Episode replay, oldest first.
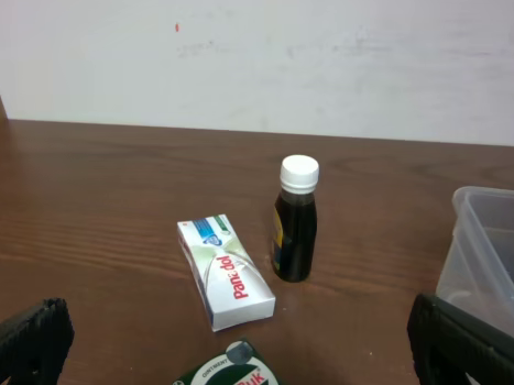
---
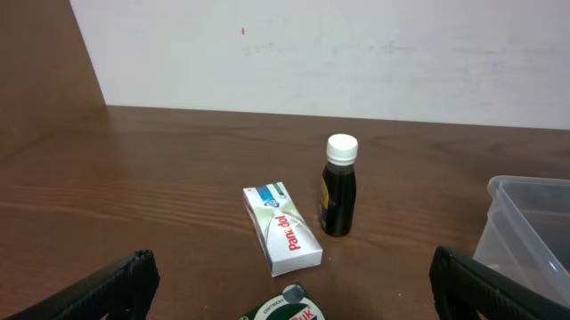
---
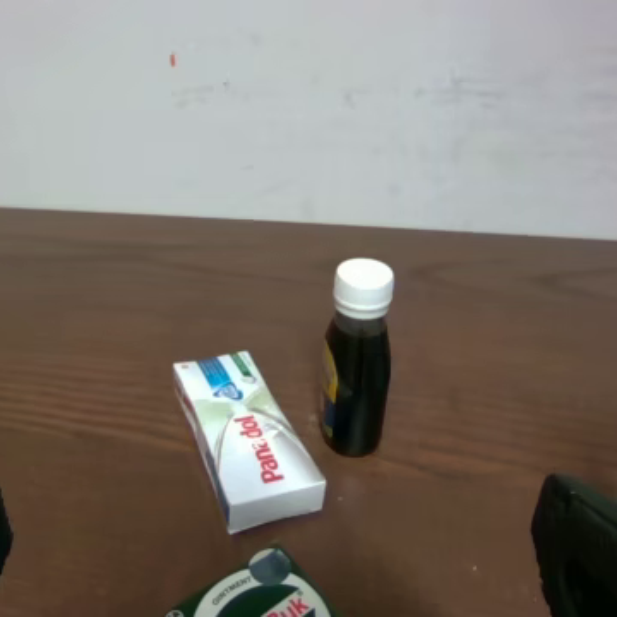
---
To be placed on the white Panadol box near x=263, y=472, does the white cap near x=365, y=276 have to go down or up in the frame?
Down.
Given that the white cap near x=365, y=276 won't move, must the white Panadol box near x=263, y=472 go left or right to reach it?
Right.
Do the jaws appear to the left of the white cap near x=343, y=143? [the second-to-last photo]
Yes.
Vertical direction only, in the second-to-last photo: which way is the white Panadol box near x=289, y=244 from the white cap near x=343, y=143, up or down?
Down.
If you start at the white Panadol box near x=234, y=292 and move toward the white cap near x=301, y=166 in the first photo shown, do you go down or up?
Up.
